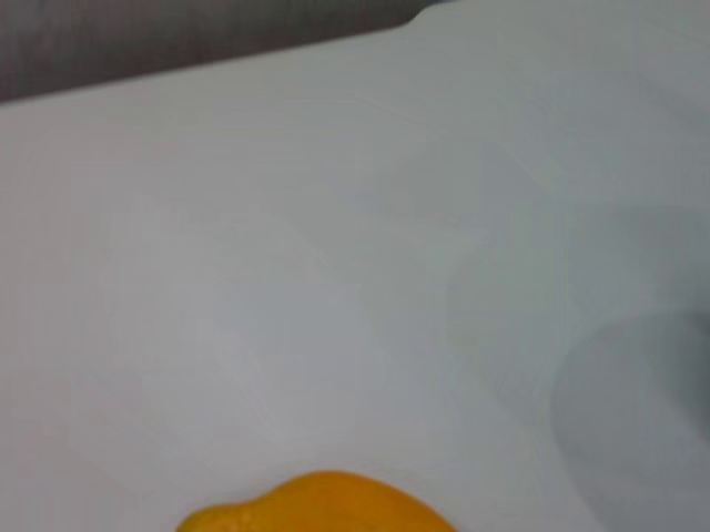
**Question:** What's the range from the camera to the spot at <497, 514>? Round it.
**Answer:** Approx. 30 centimetres.

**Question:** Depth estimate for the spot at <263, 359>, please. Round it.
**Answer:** Approx. 33 centimetres.

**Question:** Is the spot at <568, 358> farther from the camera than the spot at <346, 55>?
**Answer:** No.

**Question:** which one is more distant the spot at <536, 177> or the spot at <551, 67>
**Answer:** The spot at <551, 67>.

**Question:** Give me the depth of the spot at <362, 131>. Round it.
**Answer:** Approx. 44 centimetres.

